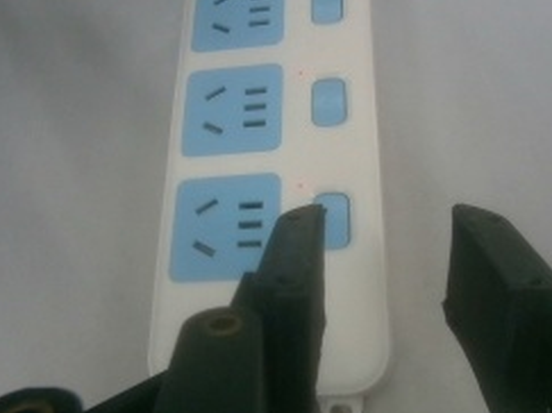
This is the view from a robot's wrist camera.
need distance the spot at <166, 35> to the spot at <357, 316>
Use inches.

Roughly 6.2 inches.

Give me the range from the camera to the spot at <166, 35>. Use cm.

It's roughly 22.7 centimetres from the lens.

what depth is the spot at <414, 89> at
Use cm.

About 18.9 centimetres from the camera.

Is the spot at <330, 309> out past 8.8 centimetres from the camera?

yes

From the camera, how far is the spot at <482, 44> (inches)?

I'd estimate 7.5 inches.

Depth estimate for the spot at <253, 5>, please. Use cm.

Approximately 18.5 centimetres.

